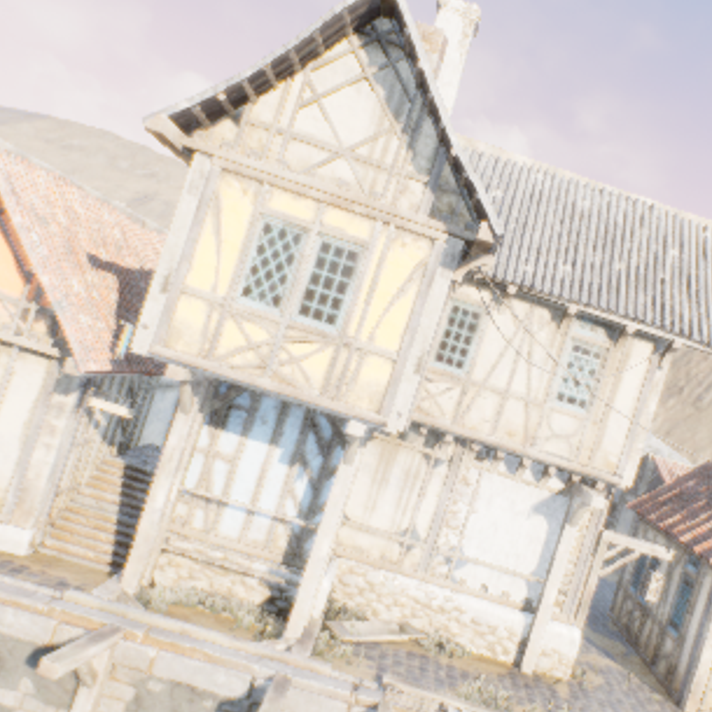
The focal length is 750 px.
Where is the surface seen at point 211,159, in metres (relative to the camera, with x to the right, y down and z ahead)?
(-2.00, -2.84, 11.31)

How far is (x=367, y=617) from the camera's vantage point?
1457cm

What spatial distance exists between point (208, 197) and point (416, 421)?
5.65 m

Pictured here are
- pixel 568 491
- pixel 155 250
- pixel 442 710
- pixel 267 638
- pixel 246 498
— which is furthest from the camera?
pixel 155 250

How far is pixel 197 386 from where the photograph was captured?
12.4 meters

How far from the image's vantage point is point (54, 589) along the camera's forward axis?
12.4 meters

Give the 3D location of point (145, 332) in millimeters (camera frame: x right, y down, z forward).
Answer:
(-2936, -338, 11427)

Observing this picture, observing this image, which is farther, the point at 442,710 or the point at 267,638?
the point at 267,638

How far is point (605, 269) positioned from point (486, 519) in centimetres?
550

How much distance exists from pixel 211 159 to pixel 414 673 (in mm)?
8899

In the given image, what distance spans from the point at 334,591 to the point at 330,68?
9379 mm

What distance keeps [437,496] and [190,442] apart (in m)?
4.83

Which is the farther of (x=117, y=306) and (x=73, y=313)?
(x=117, y=306)

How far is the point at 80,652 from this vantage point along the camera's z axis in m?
10.4

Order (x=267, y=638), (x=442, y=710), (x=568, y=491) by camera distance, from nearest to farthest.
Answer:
(x=442, y=710) < (x=267, y=638) < (x=568, y=491)

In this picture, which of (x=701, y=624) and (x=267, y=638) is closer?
(x=267, y=638)

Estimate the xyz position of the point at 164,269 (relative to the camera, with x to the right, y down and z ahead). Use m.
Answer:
(-2.67, -1.25, 11.42)

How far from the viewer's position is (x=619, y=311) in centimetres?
1342

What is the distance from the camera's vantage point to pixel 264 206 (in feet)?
37.1

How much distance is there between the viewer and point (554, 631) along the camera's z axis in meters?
14.2

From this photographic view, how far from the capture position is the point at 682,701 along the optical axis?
14.2m

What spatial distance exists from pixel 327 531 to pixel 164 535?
2.88m

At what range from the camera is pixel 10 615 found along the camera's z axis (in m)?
11.4
